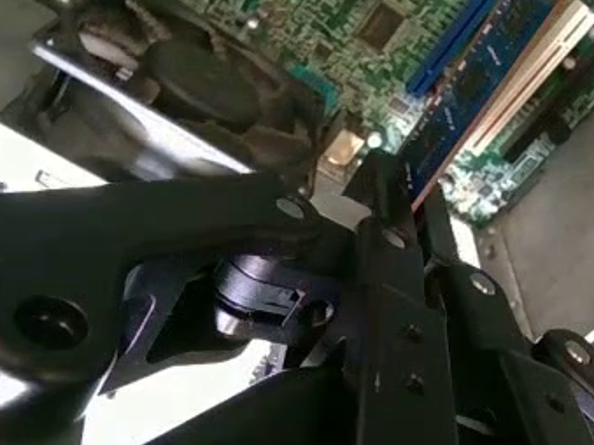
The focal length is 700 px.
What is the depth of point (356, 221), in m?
0.13
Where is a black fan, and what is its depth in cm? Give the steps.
Location: (233, 111)
Edge pixels: (70, 13), (310, 172)
Apparent size = √((310 - 70)² + (172 - 13)²) = 288 px
Actual size ≈ 8.9 cm
Depth = focal length · actual size / apparent size = 700 · 8.9 / 288 = 21.6 cm
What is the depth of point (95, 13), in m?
0.23
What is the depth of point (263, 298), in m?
0.11
